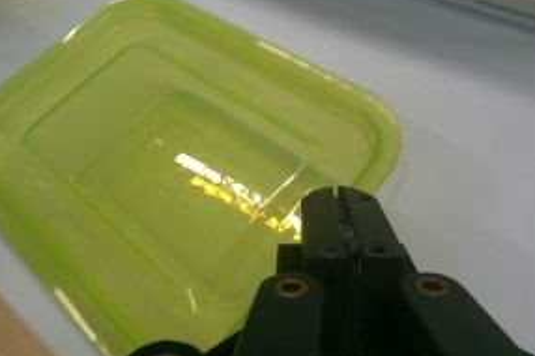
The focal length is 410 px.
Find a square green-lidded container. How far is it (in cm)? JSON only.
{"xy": [139, 156], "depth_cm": 20.2}
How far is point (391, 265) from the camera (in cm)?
7.8
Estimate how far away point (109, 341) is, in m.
0.163
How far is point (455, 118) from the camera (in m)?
0.184
